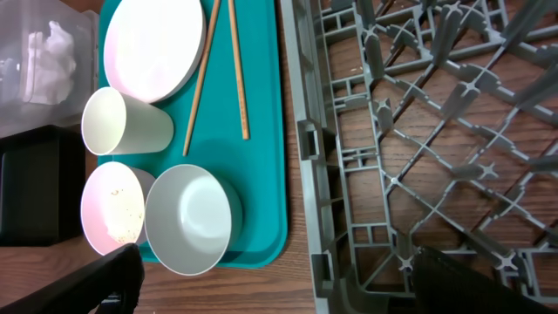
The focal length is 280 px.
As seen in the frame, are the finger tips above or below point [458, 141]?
In the frame, the finger tips are below point [458, 141].

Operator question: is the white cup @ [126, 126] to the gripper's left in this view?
Yes.

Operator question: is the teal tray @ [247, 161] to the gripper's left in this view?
Yes.

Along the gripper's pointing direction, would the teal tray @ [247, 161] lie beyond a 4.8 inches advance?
Yes.

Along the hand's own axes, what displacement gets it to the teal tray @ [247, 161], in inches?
The gripper should go 1.4 inches to the left, 2.9 inches down and 9.0 inches forward.

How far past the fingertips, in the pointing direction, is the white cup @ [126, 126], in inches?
8.5 inches in the pointing direction.

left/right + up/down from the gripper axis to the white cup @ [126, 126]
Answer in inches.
To line the gripper up with the white cup @ [126, 126] in its own frame, it should move 6.4 inches to the left and 1.0 inches down.

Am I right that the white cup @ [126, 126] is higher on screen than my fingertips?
Yes.

